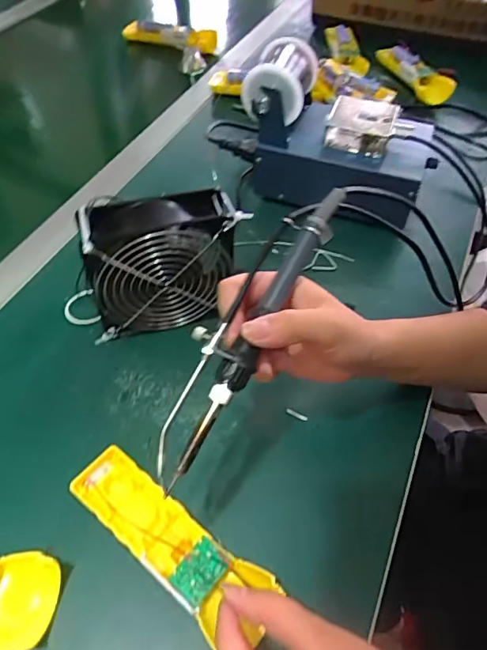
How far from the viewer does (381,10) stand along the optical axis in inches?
29.27

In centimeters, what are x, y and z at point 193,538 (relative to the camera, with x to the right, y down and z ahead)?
(-3.5, 14.8, 33.4)

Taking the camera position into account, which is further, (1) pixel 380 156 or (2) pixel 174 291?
(1) pixel 380 156

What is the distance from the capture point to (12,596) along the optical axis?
30.4 cm

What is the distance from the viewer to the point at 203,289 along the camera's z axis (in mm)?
426

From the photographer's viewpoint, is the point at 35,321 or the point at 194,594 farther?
the point at 35,321

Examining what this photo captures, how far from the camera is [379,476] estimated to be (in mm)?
377

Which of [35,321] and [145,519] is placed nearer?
[145,519]

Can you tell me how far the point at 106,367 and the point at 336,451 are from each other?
0.21 meters

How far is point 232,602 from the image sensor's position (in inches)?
10.43

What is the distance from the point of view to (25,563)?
1.017ft

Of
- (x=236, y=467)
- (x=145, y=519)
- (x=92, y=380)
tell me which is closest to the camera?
(x=145, y=519)

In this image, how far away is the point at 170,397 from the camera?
411mm

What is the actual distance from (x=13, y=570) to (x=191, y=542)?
0.378 feet

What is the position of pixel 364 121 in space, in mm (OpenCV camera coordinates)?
(125, -211, 499)

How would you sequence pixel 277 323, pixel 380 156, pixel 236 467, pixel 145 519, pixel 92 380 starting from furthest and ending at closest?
pixel 380 156 > pixel 92 380 > pixel 236 467 > pixel 145 519 > pixel 277 323

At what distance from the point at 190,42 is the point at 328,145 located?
404mm

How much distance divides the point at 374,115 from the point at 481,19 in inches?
13.84

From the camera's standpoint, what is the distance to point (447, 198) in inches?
22.34

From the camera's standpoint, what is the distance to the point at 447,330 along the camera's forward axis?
37.6cm

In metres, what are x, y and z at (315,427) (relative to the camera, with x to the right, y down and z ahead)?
(0.060, 0.085, 0.402)

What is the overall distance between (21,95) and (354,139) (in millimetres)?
1255

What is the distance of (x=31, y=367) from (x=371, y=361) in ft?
0.94
